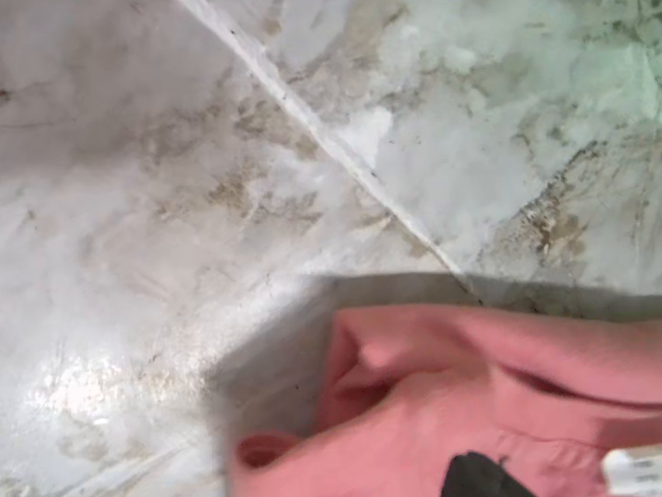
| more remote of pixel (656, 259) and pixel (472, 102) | pixel (656, 259) |
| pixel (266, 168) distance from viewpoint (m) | 0.162 |
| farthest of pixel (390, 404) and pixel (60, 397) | pixel (390, 404) |
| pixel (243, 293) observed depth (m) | 0.170 |
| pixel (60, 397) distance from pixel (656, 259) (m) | 0.225 |
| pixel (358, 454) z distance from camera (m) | 0.179 |
